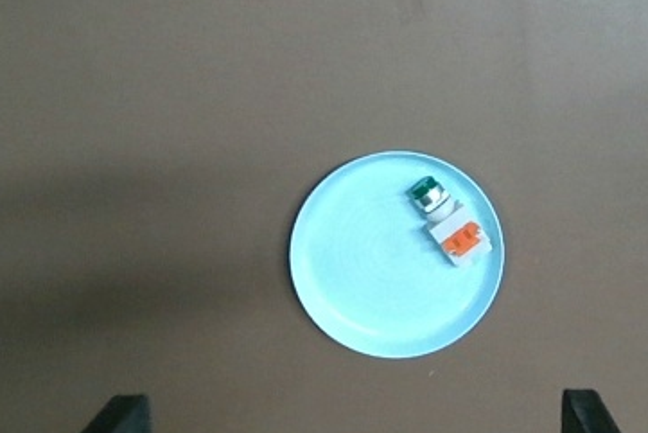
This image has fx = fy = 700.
In the pointing direction, the distance still to close between the jaws and the plate seen at 361,263 is 441 mm.
